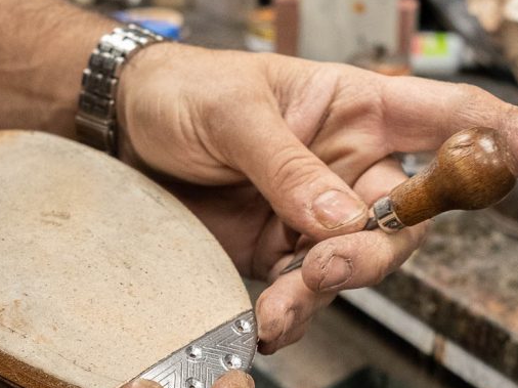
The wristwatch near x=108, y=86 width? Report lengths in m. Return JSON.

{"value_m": 0.017}

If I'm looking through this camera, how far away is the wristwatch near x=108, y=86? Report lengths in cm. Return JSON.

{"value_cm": 61.6}

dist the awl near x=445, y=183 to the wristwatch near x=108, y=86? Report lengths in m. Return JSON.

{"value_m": 0.182}

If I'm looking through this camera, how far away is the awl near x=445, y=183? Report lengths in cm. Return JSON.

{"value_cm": 50.1}

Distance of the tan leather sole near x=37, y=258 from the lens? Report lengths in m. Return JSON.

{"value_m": 0.511}

